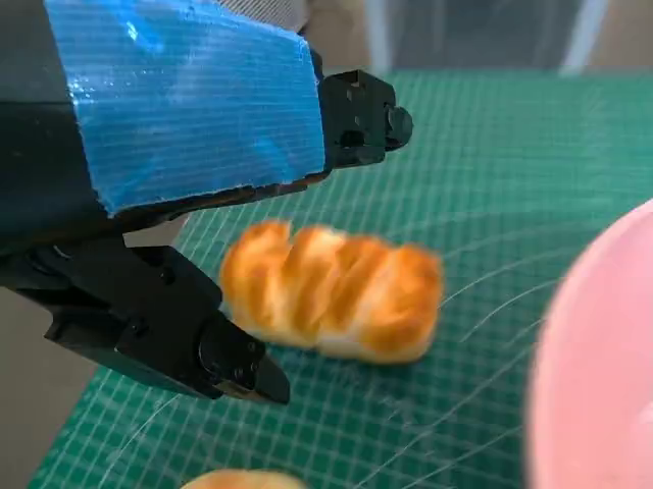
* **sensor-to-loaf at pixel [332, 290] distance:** 179mm
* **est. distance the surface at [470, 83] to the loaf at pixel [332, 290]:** 236mm
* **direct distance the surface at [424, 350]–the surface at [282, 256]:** 81mm
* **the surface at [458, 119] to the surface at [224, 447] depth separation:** 105mm
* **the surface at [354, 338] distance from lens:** 175mm
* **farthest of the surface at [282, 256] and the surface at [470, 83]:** the surface at [470, 83]
